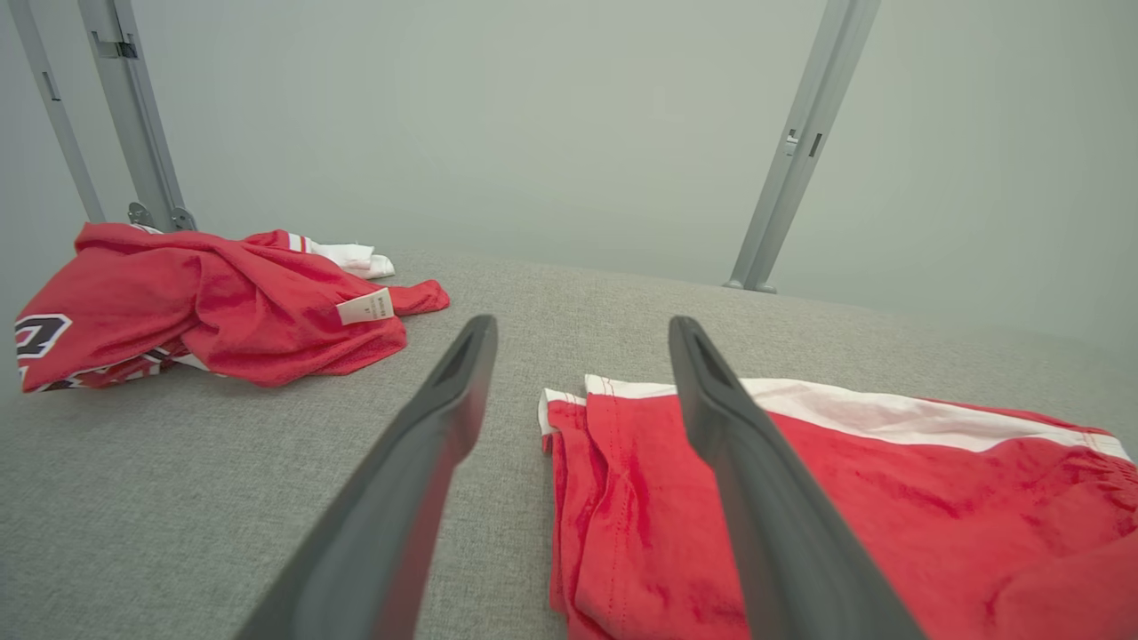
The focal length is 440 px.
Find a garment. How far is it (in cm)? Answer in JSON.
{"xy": [196, 299], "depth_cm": 22.8}
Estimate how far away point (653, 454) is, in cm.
21.1
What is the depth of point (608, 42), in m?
0.598
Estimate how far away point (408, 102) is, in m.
0.644
